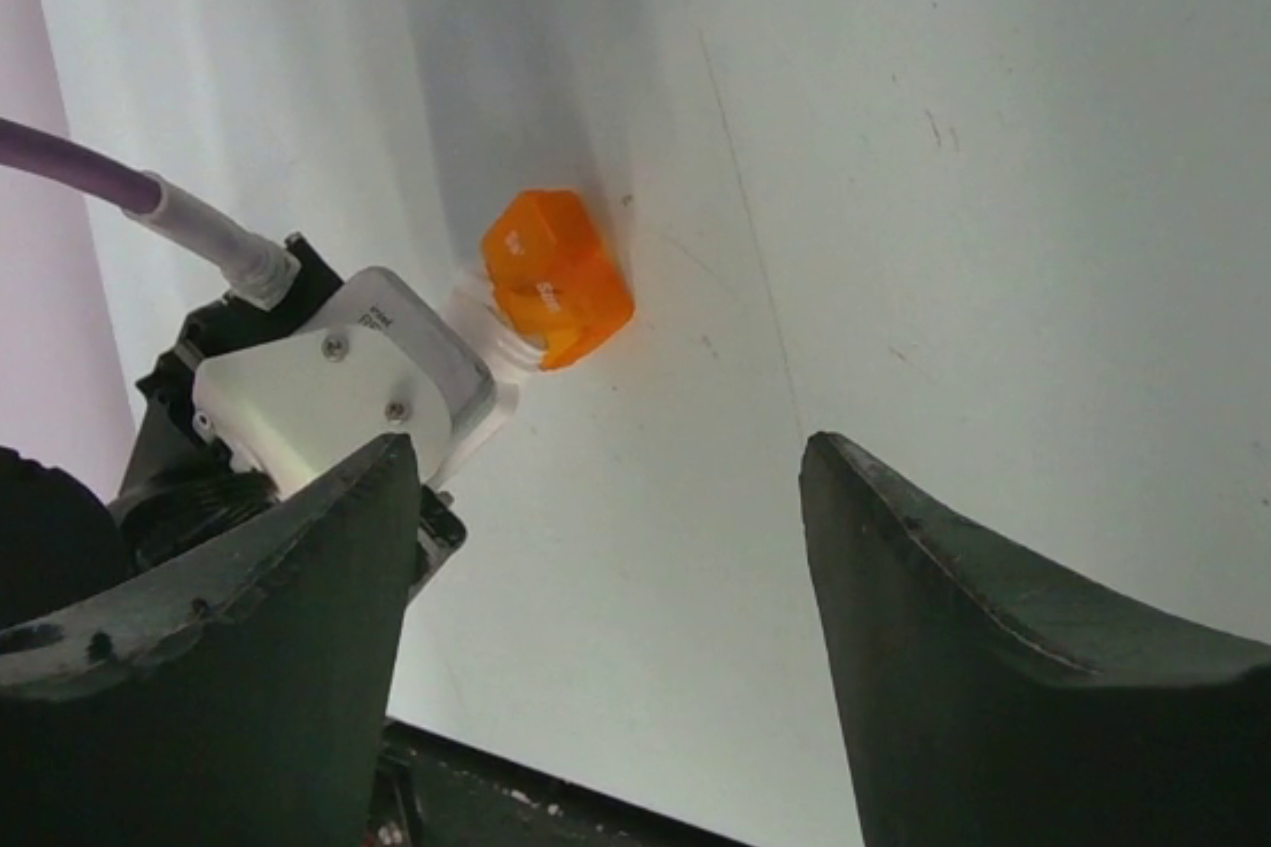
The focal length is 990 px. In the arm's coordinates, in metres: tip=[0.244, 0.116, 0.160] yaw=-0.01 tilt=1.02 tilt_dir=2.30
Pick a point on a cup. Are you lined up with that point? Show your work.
Cup: pixel (558, 276)
Going straight down, the gripper lands at: (1036, 327)
Error right in the image ≈ -0.154 m
Error up in the image ≈ -0.001 m
Image right, in the arm's axes = (cos(yaw), sin(yaw)) = (cos(-0.01), sin(-0.01)) = (1.000, -0.010)
Image up, in the arm's axes = (-sin(yaw), cos(yaw)) = (0.010, 1.000)
Move = error right × image right + error up × image up = -0.154 × (1.000, -0.010) + (-0.001) × (0.010, 1.000) = (-0.154, 0.001) m
Target = tip + move = (0.244, 0.116) + (-0.154, 0.001) = (0.090, 0.117) m
Length of the move = √((-0.154)² + 0.001²) = 0.154 m
Lined up (within 0.02 m)? 0.154 ≥ 0.02, so no
